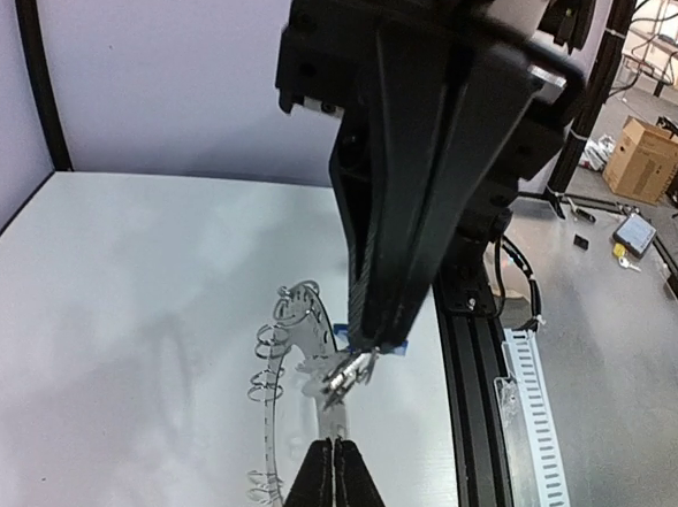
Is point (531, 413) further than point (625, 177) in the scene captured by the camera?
No

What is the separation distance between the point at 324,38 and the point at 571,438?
18.52 inches

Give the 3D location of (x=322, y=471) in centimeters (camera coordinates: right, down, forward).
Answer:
(-0.3, 4.7, 7.6)

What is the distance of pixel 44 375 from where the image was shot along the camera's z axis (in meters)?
0.35

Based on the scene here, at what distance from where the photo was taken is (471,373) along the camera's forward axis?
43.2cm

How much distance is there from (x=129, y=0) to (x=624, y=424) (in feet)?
3.09

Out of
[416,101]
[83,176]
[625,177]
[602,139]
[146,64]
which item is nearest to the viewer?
[416,101]

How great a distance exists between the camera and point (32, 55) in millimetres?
504

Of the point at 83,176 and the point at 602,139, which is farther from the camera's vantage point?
the point at 602,139

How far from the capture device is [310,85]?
126 mm

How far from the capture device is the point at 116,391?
0.36 m

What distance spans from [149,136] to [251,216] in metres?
0.28

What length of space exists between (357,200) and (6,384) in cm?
48.0

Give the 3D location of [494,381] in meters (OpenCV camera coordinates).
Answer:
(0.183, 0.149, 0.424)

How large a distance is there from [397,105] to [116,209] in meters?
0.62

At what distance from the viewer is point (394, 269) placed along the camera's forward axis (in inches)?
3.24

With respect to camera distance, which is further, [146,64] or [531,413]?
[146,64]

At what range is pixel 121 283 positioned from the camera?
470mm

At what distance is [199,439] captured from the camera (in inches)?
13.46

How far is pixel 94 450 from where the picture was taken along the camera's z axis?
310 millimetres

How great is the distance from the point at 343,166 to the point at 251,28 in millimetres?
532

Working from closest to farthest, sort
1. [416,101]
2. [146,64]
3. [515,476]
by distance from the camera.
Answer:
[416,101] → [515,476] → [146,64]

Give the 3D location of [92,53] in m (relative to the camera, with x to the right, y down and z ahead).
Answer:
(-0.430, -0.353, 0.539)
